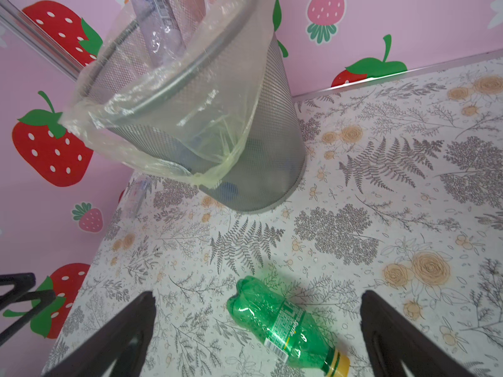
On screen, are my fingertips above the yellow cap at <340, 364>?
Yes
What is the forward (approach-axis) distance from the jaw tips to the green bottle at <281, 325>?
Roughly 9.6 centimetres
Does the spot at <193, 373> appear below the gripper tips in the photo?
Yes
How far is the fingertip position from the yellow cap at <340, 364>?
Roughly 23.0 centimetres
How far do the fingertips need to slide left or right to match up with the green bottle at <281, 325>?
Right by 3.1 centimetres
